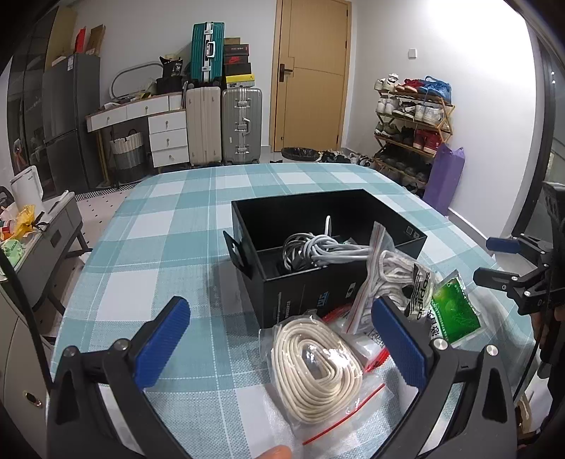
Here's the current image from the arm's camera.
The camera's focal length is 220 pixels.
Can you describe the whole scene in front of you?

A table with a blue and white checked cloth holds an open black box with a cable inside, and several plastic packets lie in front of it. Two robot arms with blue parts reach in from the bottom, and another arm is at the right. Behind the table are suitcases, white drawers, a wooden door and a rack of shoes.

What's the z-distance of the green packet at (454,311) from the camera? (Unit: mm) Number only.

145

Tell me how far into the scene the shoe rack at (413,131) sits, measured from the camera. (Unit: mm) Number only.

1307

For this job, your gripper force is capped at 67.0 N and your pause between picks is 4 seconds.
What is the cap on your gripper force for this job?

My gripper force is capped at 67.0 N.

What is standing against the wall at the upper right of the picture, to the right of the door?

A shoe rack

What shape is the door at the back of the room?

A tall rectangle

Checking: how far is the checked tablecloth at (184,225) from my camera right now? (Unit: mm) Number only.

306

